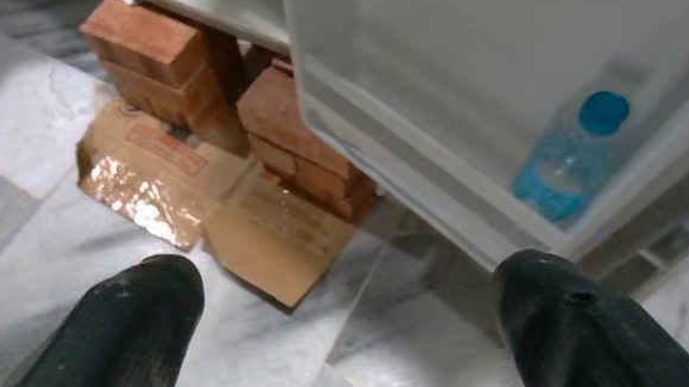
Estimate the blue cap's real width, not how big it looks in the image. (in mm)
=> About 28 millimetres.
Quick check: width of the bottle? (in mm)
=> About 59 millimetres.
What would you say the width of the brown cardboard box at pixel (140, 38) is? (in mm)
=> About 106 millimetres.
Find which of the blue cap and the brown cardboard box at pixel (140, 38) lies farther from the camera.
=> The brown cardboard box.
